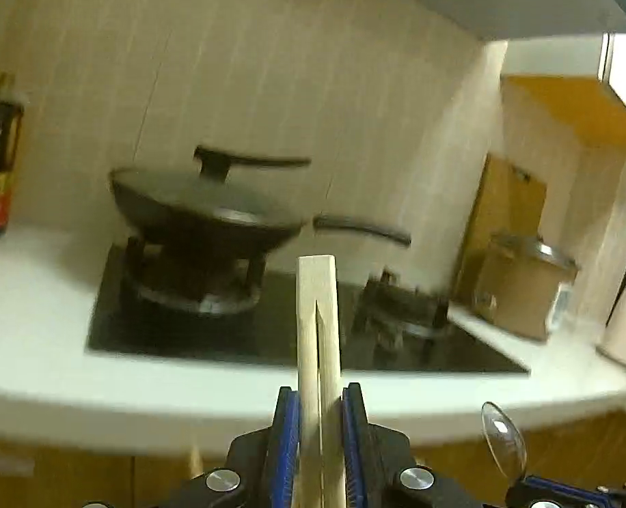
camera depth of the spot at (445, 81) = 103.4 cm
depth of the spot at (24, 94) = 66.6 cm
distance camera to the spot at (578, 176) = 133.9 cm
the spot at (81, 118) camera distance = 73.4 cm
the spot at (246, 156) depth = 62.4 cm
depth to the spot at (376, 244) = 109.0 cm
